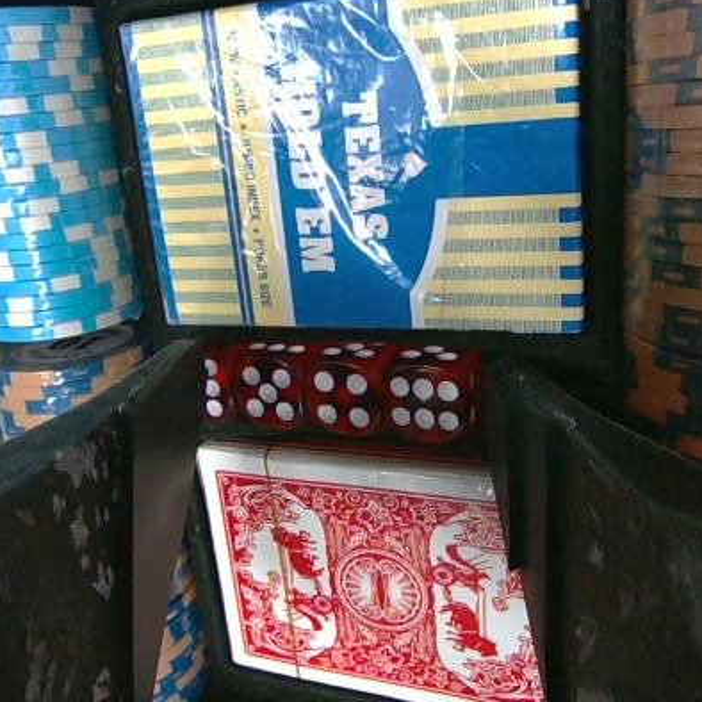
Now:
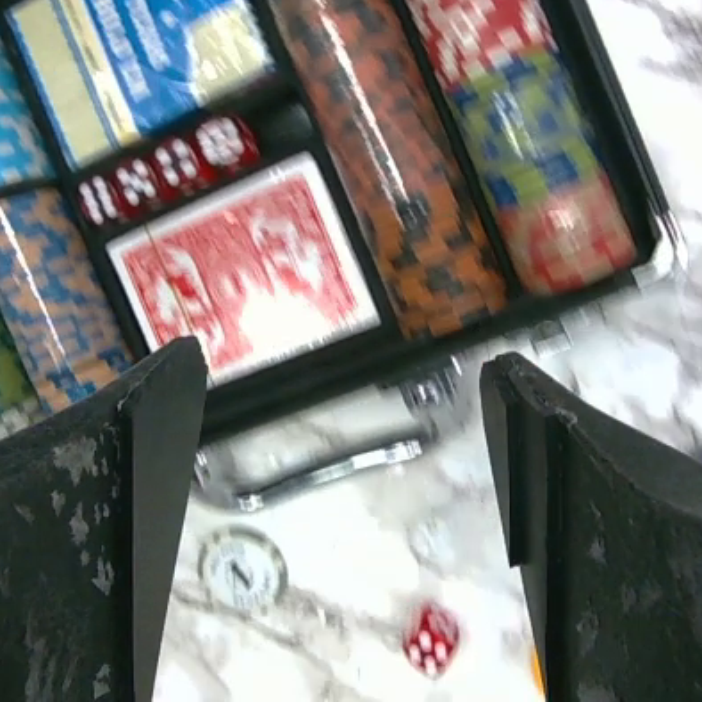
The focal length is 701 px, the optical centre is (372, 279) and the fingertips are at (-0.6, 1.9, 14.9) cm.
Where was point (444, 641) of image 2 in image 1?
out of view
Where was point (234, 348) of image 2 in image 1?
[345, 659]
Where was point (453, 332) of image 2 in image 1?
out of view
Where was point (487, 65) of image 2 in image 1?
out of view
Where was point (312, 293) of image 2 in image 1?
[495, 663]
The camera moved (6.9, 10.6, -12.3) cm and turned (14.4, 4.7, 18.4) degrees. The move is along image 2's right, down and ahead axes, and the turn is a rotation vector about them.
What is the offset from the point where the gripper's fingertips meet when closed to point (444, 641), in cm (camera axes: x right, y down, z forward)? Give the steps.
Same point in image 1: out of view, so can't triangulate
Depth ~ 28.6 cm
Right of the camera = (x - centre x) * depth / focal length = (444 - 372) * 28.6 / 701 = 2.9 cm
Down from the camera = (y - centre y) * depth / focal length = (641 - 279) * 28.6 / 701 = 14.8 cm
Offset = (right, down, depth) - fingertips = (2.9, 14.8, 28.6) - (-0.6, 1.9, 14.9) = (3.5, 12.9, 13.7) cm
Would the fingertips close on that exact spot? no
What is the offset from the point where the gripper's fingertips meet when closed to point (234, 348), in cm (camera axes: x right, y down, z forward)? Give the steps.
Same point in image 1: (345, 659)
Lens distortion: small
Corrected for the turn = (345, 659) rotated by (-14.4, -4.7, -18.4) degrees = (454, 922)
Parallax in y = 922 - 348 = 574 px
Pixels from centre = 922 - 279 = 643 px
Depth = (focal length * move down - pixels from centre * move ahead) / parallax = (701 * 10.6 - 643 * (-12.3)) / 574 = (7430.6 - (-7908.9)) / 574 = 15339.5 / 574 = 26.7 cm
Right of the camera = (x - centre x) * depth / focal length = (234 - 372) * 26.7 / 701 = -5.3 cm
Down from the camera = (y - centre y) * depth / focal length = (348 - 279) * 26.7 / 701 = 2.6 cm
Offset = (right, down, depth) - fingertips = (-5.3, 2.6, 26.7) - (-0.6, 1.9, 14.9) = (-4.7, 0.7, 11.8) cm
Would the fingertips close on that exact spot? no
